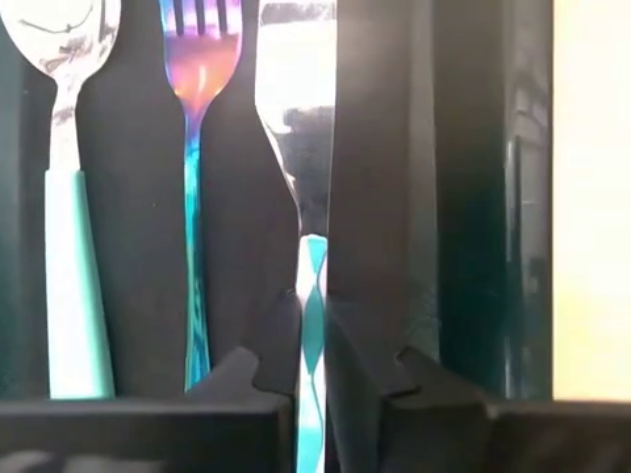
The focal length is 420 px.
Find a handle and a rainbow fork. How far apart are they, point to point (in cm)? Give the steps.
Handle: pixel (79, 347), depth ≈ 12.9 cm
Rainbow fork: pixel (201, 21), depth ≈ 12.0 cm
Difference in the image plane ≈ 10.4 cm
Depth difference = 12.9 - 12.0 = 0.9 cm
Straight-line distance = √(difference in the image plane² + depth difference²) = √(10.4² + 0.9²) = 10.4 cm
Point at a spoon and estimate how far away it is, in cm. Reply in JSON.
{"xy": [61, 30], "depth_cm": 13.0}
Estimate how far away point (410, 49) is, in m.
0.11
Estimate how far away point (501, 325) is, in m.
0.11
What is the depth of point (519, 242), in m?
0.10
